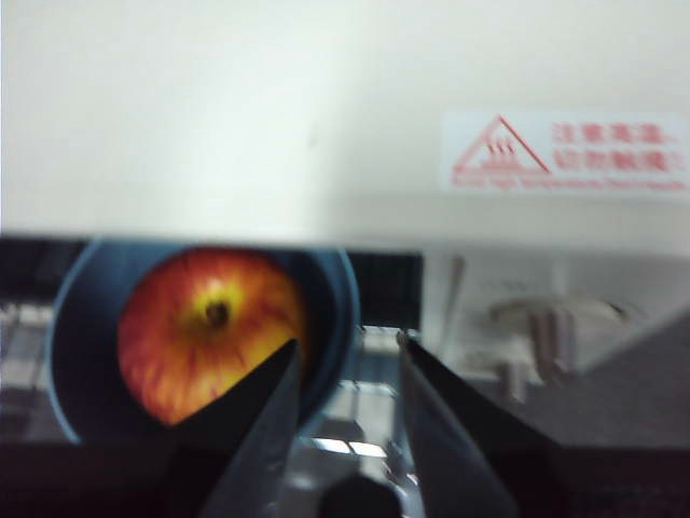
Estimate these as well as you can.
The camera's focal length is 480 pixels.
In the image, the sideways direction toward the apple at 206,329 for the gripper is left.
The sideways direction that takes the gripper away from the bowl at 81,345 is right.
